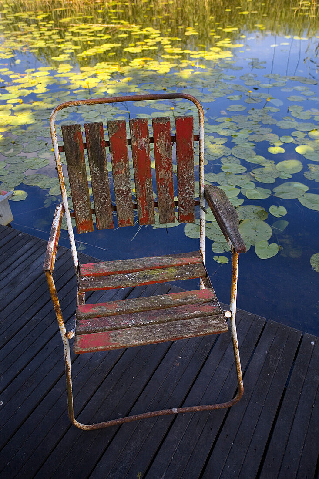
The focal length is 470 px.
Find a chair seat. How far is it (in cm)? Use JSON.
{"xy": [148, 320], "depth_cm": 139.2}
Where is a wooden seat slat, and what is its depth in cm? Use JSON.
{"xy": [149, 334], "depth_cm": 134.4}
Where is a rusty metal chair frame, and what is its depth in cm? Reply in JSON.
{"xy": [81, 298], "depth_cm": 152.9}
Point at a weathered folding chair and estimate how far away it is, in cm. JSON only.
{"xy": [141, 271], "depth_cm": 156.5}
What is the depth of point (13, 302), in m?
1.872
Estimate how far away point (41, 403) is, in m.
1.523
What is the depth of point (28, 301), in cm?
187.2
